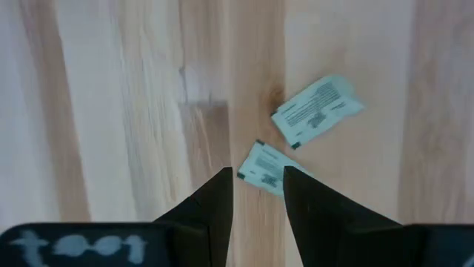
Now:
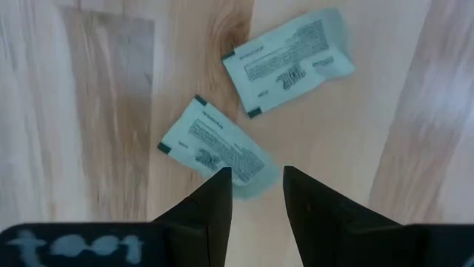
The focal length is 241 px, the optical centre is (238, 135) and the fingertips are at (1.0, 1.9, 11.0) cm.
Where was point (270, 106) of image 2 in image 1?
[306, 140]
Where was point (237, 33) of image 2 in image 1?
[277, 98]
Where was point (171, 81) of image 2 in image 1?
[240, 134]
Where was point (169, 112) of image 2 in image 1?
[242, 152]
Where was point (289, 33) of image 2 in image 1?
[311, 93]
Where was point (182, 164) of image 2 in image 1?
[253, 185]
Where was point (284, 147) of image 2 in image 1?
[322, 167]
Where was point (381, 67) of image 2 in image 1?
[383, 102]
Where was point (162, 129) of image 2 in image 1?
[238, 164]
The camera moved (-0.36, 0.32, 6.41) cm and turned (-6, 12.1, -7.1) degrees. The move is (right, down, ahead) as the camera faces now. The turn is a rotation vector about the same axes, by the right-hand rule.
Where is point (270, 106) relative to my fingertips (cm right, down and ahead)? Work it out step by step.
In image 1: (306, 140)
Lens distortion: small
With the camera's turn undone = (306, 140) rotated by (6, -12.1, 7.1) degrees = (254, 120)
Disparity in x = 254 − 270 = -16 px
Pixels from centre = 254 − 238 = 16 px
Depth = (focal length × move right − pixels from centre × move ahead) ÷ disparity = (241 × (-0.36) − 16 × 6.41) ÷ (-16) = (-86.76 − 102.56) ÷ (-16) = -189.32 ÷ (-16) = 11.8 cm
Right of the camera = (x − centre x) × depth ÷ focal length = (270 − 238) × 11.8 ÷ 241 = 1.6 cm
Down from the camera = (y − centre y) × depth ÷ focal length = (106 − 135) × 11.8 ÷ 241 = -1.4 cm
From the fingertips = (right, down, depth) − fingertips = (1.6, -1.4, 11.8) − (1.0, 1.9, 11.0) = (0.6, -3.3, 0.8) cm
Would closing now pinch that exact spot? no
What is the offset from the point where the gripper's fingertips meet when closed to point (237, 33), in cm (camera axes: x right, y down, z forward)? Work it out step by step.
In image 1: (277, 98)
Lens distortion: small
With the camera's turn undone = (277, 98) rotated by (6, -12.1, 7.1) degrees = (232, 74)
Disparity in y = 74 − 33 = 41 px
Pixels from centre = 74 − 135 = -61 px
Depth = (focal length × move down − pixels from centre × move ahead) ÷ disparity = (241 × 0.32 − (-61) × 6.41) ÷ 41 = (77.12 − (-391.01)) ÷ 41 = 468.13 ÷ 41 = 11.4 cm
Right of the camera = (x − centre x) × depth ÷ focal length = (237 − 238) × 11.4 ÷ 241 = 0.0 cm
Down from the camera = (y − centre y) × depth ÷ focal length = (33 − 135) × 11.4 ÷ 241 = -4.8 cm
From the fingertips = (right, down, depth) − fingertips = (0.0, -4.8, 11.4) − (1.0, 1.9, 11.0) = (-1.0, -6.7, 0.4) cm
Would closing now pinch that exact spot? no
